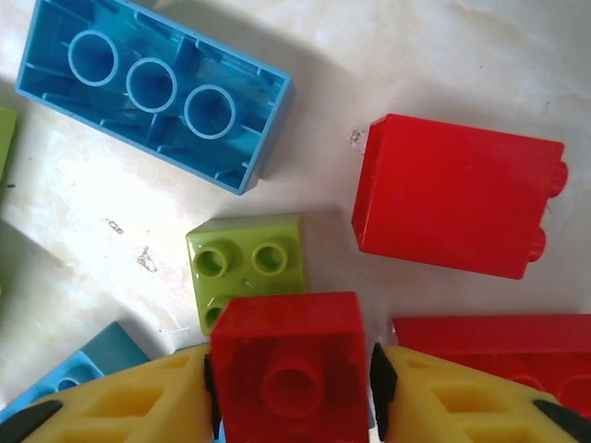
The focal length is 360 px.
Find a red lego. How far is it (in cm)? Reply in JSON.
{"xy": [452, 196], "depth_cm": 7.9}
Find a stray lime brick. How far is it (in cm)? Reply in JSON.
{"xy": [245, 256], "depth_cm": 9.9}
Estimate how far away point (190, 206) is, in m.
0.118
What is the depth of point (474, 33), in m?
0.101
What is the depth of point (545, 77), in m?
0.101
